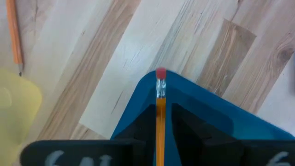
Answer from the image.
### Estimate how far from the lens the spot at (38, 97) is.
around 172 millimeters

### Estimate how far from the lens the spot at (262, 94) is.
around 165 millimeters

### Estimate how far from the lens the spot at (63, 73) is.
around 172 millimeters

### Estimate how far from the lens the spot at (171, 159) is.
around 171 millimeters

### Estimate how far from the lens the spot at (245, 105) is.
around 166 millimeters

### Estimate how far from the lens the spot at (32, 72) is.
around 173 millimeters

